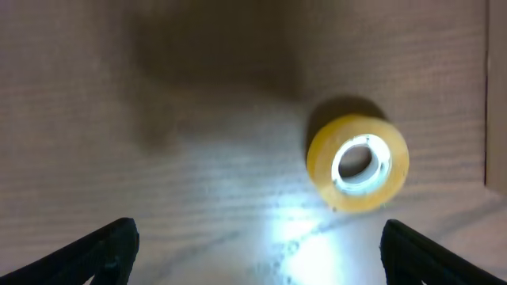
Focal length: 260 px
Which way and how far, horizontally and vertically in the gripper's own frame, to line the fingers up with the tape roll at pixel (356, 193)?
right: 0.062 m; down: 0.023 m
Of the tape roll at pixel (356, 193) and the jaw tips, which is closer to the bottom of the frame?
the jaw tips
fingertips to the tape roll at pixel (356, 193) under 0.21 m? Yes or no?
yes
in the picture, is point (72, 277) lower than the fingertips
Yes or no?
yes
